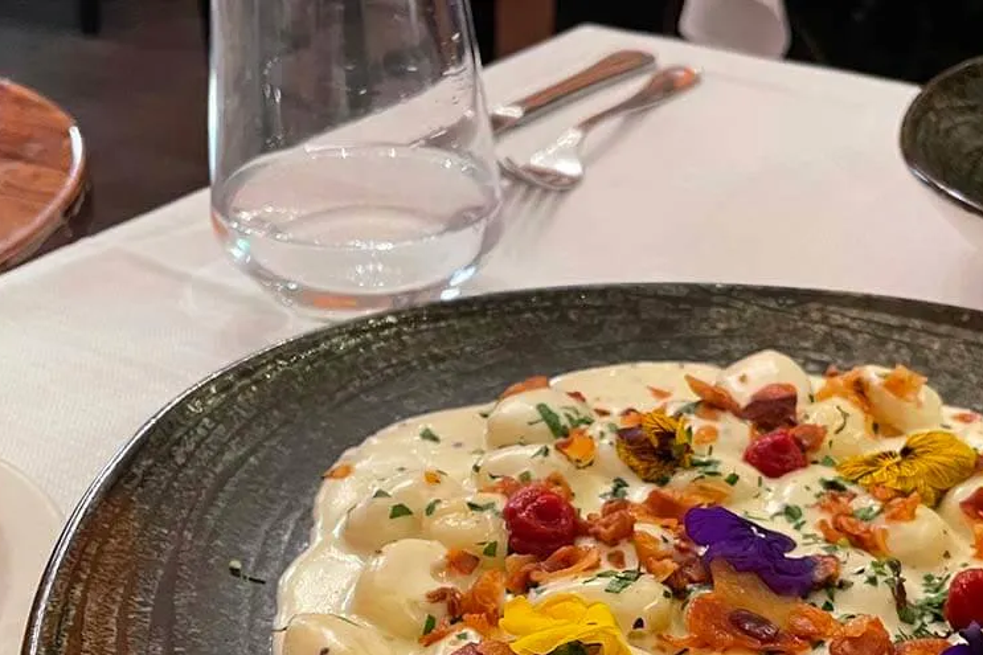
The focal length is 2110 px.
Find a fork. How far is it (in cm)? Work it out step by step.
Location: (570, 142)
Edge pixels: (523, 181), (696, 70)
Apparent size = sqrt((696 - 523)^2 + (181 - 70)^2) = 206 px
Physical size ≈ 7.8 cm
Depth = focal length * physical size / apparent size = 2110 * 7.8 / 206 = 79.9 cm
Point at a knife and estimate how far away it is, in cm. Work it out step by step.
Location: (570, 87)
Edge pixels: (491, 125), (650, 54)
Apparent size = sqrt((650 - 491)^2 + (125 - 54)^2) = 174 px
Physical size ≈ 7.1 cm
Depth = focal length * physical size / apparent size = 2110 * 7.1 / 174 = 86.1 cm
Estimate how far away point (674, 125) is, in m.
0.856
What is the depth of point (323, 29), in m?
0.632
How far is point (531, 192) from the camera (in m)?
0.782
